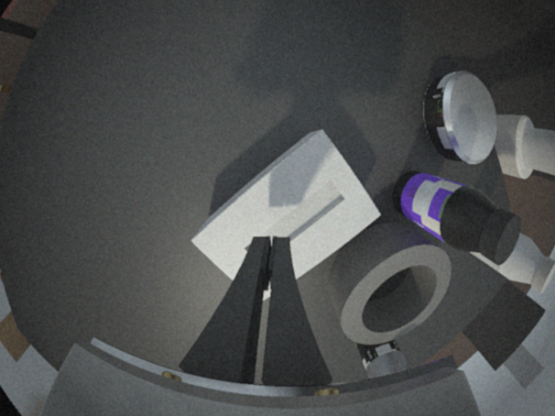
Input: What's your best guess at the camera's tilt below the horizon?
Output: Approximately 73 deg
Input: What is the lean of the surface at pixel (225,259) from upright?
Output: Approximately 90 deg
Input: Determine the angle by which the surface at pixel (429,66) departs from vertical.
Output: Approximately 90 deg
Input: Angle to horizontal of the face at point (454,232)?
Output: Approximately 71 deg
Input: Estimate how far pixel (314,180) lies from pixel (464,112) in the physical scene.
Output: Approximately 143 millimeters
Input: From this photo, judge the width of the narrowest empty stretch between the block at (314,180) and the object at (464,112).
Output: Approximately 88 millimeters
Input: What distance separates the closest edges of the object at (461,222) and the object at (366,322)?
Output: Approximately 8 millimeters
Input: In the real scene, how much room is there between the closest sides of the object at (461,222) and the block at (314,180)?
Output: Approximately 34 millimeters
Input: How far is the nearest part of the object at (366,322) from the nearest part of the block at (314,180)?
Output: Approximately 28 millimeters
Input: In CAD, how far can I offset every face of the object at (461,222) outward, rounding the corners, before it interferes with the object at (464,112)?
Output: Approximately 27 millimeters
